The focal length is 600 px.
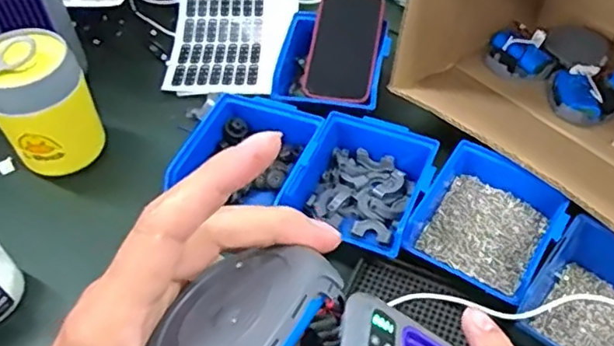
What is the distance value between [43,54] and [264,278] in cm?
44.6

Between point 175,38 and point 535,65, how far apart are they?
45.8 centimetres

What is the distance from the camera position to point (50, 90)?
59.7 centimetres

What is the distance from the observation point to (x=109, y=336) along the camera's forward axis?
0.715 ft

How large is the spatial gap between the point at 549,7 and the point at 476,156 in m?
0.316

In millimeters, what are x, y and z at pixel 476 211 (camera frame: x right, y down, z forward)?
(166, 38, 579)

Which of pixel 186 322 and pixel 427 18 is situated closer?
pixel 186 322

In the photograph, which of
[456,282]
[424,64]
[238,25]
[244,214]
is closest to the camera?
[244,214]

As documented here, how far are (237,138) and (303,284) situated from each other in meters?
0.441

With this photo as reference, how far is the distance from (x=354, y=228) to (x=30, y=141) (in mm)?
334

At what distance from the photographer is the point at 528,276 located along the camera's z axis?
1.613ft

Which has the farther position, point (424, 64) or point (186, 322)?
point (424, 64)

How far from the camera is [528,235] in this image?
55.5cm

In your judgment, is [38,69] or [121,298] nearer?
[121,298]

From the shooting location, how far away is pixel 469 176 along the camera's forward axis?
60.2 centimetres

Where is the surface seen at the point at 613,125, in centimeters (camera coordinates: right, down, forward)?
(33.2, -5.1, 63.0)

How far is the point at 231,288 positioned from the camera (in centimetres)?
25.3

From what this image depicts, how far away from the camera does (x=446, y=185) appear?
580 mm

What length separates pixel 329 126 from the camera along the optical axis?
60.9 cm

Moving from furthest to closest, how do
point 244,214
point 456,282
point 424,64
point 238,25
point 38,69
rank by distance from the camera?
point 238,25 > point 424,64 > point 38,69 > point 456,282 > point 244,214

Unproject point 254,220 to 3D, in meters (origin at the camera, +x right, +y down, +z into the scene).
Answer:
(-0.021, 0.019, 0.246)

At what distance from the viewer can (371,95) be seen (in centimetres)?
65.5

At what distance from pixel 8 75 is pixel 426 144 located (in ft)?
1.322
